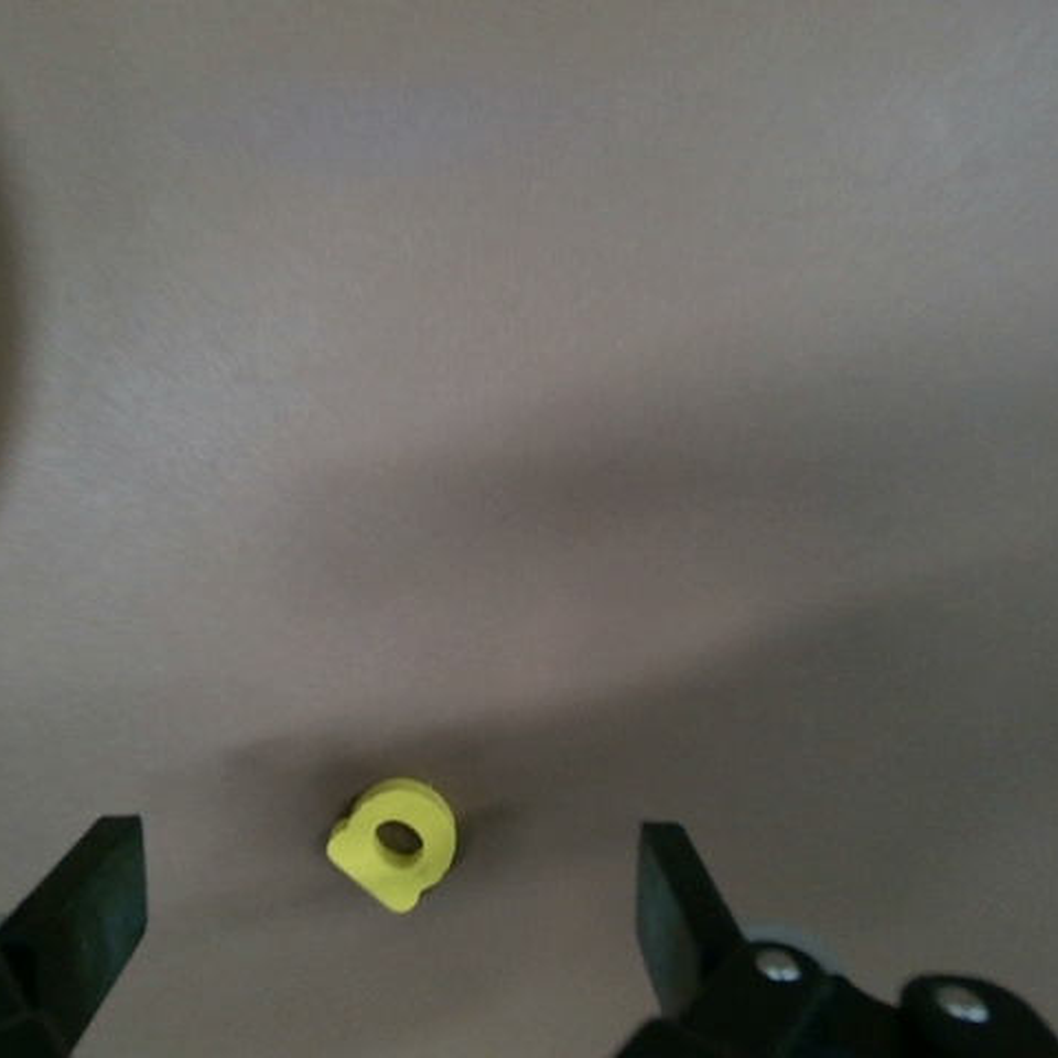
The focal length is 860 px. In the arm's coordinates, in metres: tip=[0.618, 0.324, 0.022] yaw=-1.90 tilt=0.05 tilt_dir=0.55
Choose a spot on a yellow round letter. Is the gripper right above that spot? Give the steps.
Yellow round letter: pixel (395, 843)
Going straight down, the gripper lands at: (409, 796)
Gap right in the image ~ -0.005 m
Gap up in the image ~ -0.013 m
Image right, in the arm's axes = (cos(yaw), sin(yaw)) = (cos(-1.90), sin(-1.90)) = (-0.323, -0.946)
Image up, in the arm's axes = (-sin(yaw), cos(yaw)) = (0.946, -0.323)
Move = gap right * image right + gap up * image up = -0.005 * (-0.323, -0.946) + (-0.013) * (0.946, -0.323) = (-0.011, 0.009) m
Goal = tip + move = (0.618, 0.324) + (-0.011, 0.009) = (0.607, 0.333) m
Length of the move = sqrt((-0.011)**2 + 0.009**2) = 0.014 m
Lined up (within 0.02 m)? 0.014 < 0.02, so yes
